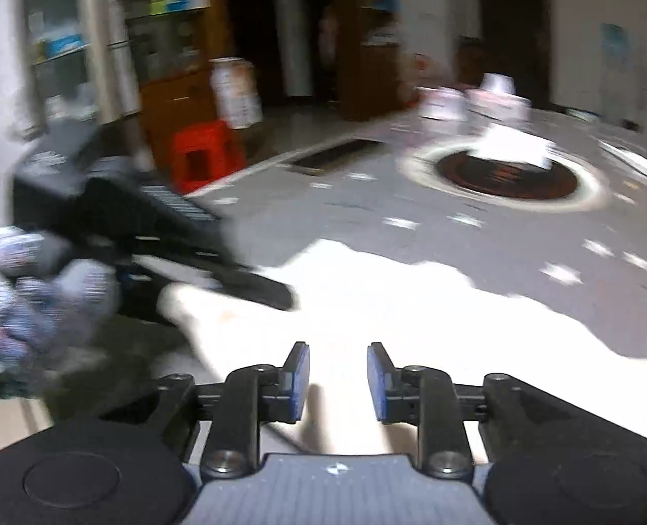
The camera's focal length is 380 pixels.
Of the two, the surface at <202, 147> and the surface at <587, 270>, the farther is the surface at <202, 147>.
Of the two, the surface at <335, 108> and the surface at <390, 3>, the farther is the surface at <335, 108>.
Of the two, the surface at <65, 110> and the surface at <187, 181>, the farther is the surface at <187, 181>.
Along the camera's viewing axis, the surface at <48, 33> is 1.13 meters out.
